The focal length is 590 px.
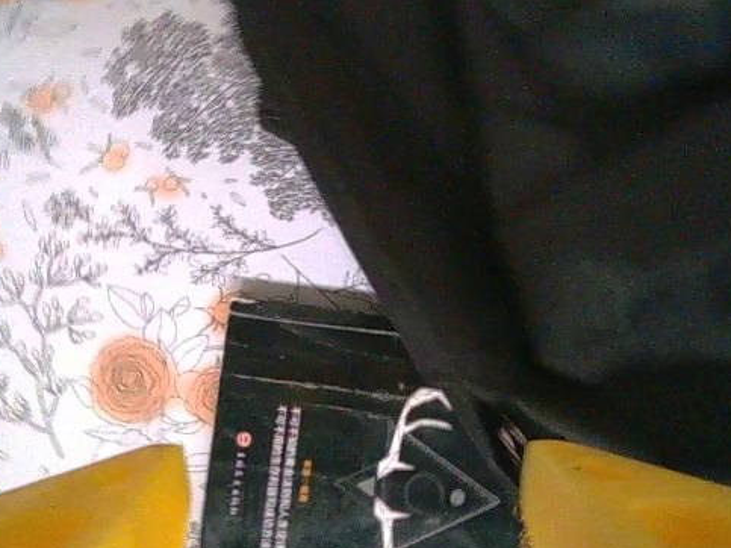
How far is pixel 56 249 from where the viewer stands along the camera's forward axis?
0.273m

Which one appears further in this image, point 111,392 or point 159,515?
point 111,392

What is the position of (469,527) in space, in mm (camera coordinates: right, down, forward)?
(44, 106, 252)

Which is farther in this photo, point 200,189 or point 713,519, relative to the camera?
point 200,189

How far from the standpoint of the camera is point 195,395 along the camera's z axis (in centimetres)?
26.9

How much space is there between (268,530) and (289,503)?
14 millimetres

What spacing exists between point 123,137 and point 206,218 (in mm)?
58

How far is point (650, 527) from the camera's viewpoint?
0.233 feet

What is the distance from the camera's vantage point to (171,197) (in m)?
0.275

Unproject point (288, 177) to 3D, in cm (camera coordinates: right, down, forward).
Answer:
(-3.7, -4.6, 27.7)

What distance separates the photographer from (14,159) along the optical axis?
0.904 ft

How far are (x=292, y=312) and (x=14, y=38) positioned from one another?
0.642ft

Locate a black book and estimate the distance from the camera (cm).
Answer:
(311,412), 25.5 cm

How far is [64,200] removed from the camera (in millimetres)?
274

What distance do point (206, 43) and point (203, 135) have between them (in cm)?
4.7

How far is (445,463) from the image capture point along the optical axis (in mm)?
254

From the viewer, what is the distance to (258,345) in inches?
10.10

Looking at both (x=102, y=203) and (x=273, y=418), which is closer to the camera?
(x=273, y=418)
